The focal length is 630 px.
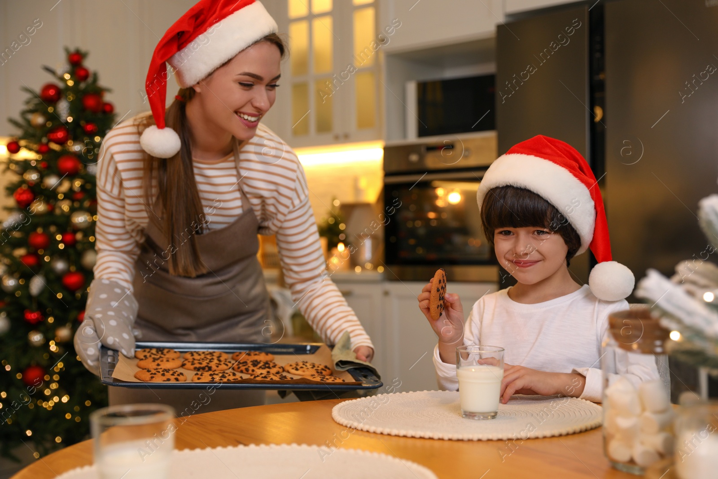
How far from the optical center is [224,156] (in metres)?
1.64

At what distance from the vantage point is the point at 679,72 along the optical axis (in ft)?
7.86

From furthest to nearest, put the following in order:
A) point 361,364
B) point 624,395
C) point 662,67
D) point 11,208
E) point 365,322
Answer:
1. point 365,322
2. point 11,208
3. point 662,67
4. point 361,364
5. point 624,395

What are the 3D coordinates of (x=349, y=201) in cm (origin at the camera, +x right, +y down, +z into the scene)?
(-6, -25, 412)

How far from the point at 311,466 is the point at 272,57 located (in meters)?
1.11

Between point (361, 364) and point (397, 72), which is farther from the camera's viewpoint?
point (397, 72)

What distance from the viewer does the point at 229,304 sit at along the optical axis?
65.7 inches

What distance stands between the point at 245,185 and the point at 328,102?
2.38 metres

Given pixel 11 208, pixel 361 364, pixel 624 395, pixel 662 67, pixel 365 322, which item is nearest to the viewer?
pixel 624 395

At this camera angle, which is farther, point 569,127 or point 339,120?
point 339,120

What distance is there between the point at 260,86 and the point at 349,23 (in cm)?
239

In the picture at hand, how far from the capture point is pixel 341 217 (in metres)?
4.02

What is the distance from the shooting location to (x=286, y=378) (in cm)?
121

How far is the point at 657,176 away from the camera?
244 centimetres

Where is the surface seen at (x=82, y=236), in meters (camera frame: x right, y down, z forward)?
(-1.27, -0.01, 2.88)

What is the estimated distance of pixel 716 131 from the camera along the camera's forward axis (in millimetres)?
2336

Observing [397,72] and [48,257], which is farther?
[397,72]

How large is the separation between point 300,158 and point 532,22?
77.6 inches

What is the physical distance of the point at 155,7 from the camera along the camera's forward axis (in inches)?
158

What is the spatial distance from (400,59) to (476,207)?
1.04m

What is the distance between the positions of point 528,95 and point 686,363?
239cm

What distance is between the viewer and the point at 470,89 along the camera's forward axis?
314cm

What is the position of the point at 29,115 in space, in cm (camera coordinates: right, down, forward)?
(-175, -66, 333)
